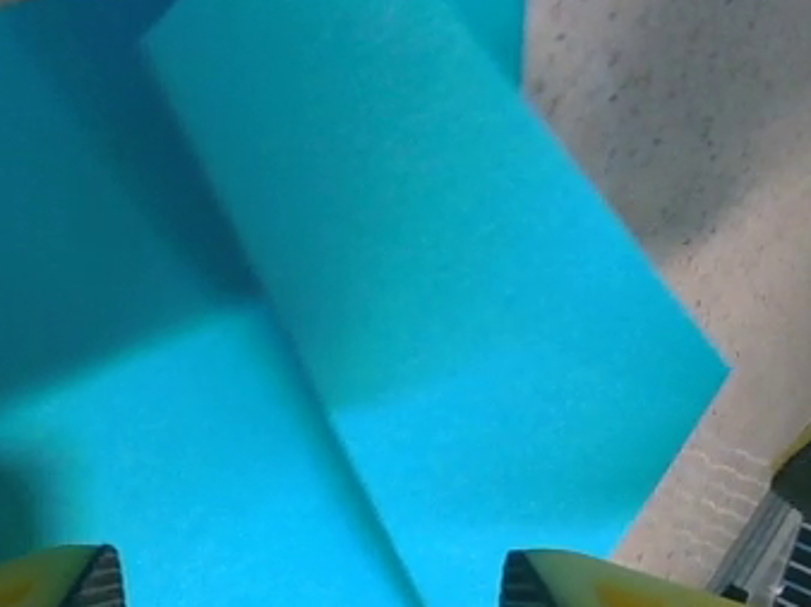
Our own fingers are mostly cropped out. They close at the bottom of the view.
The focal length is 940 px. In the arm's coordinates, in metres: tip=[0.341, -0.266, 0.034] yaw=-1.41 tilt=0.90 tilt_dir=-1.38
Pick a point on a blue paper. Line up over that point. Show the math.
Blue paper: pixel (92, 377)
Where the gripper would land: (183, 515)
Offset right in the picture ≈ -0.009 m
Offset up in the picture ≈ 0.022 m
Picture right, in the arm's axes = (cos(yaw), sin(yaw)) = (cos(-1.41), sin(-1.41)) = (0.160, -0.987)
Picture up, in the arm's axes = (-sin(yaw), cos(yaw)) = (0.987, 0.160)
Move = offset right × picture right + offset up × picture up = -0.009 × (0.160, -0.987) + 0.022 × (0.987, 0.160) = (0.020, 0.012) m
Goal = tip + move = (0.341, -0.266) + (0.020, 0.012) = (0.361, -0.254) m
Distance to move = √(0.020² + 0.012²) = 0.023 m
Lined up already (within 0.02 m)? 0.023 ≥ 0.02, so no
